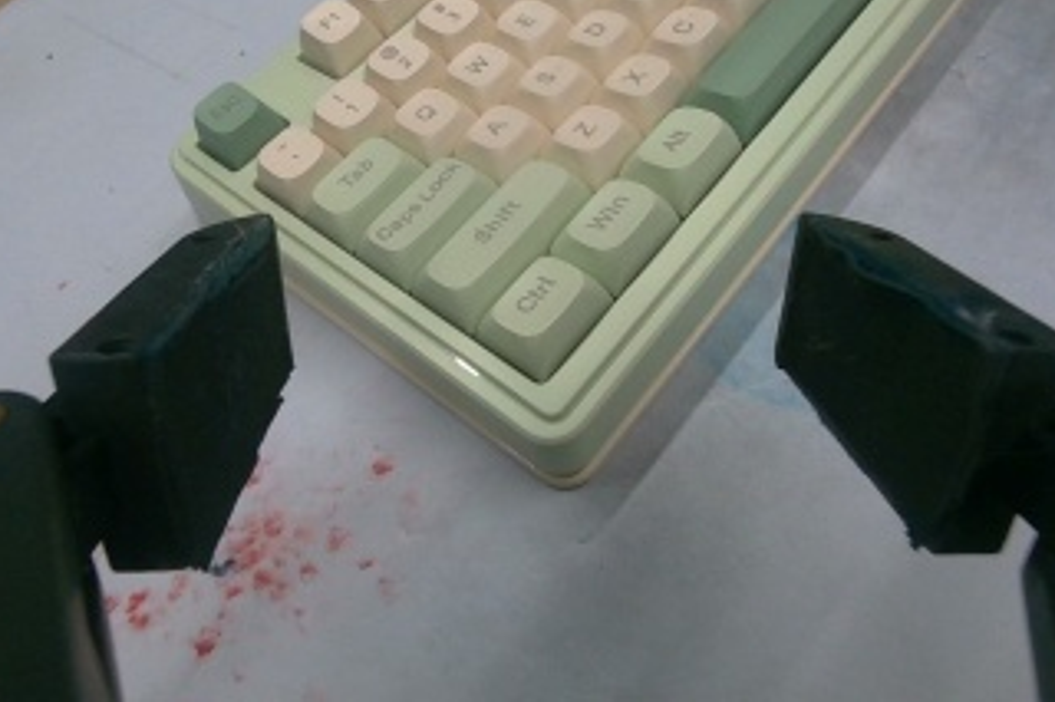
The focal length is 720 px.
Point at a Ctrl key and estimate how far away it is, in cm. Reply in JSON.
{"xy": [552, 304], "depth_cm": 13.7}
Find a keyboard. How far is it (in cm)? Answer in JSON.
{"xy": [552, 117], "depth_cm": 16.6}
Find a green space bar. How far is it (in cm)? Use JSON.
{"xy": [783, 44], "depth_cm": 16.0}
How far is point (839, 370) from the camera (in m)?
0.09
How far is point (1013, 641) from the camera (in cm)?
11.4
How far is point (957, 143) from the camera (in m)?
0.17
